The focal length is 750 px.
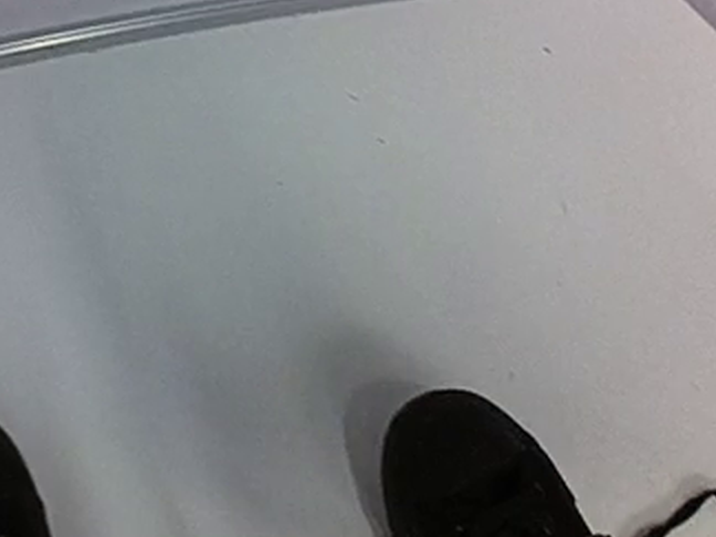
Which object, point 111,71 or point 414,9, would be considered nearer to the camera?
point 111,71

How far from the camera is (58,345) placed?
36.6cm

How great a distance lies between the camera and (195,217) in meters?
0.435

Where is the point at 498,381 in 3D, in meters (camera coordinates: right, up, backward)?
(0.080, -0.064, -0.421)

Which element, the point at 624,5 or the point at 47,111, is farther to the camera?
the point at 624,5

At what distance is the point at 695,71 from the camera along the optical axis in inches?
26.32

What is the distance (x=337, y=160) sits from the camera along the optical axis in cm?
48.8

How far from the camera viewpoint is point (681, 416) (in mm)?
437

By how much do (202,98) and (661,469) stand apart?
0.377m

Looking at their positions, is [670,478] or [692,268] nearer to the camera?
[670,478]

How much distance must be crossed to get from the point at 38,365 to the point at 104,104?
0.195 m

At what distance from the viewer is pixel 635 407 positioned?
432mm

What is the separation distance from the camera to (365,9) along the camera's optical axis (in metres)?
0.594

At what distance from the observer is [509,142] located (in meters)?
0.538

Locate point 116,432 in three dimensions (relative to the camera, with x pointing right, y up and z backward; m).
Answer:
(-0.116, -0.082, -0.350)

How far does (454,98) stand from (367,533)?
1.083 ft
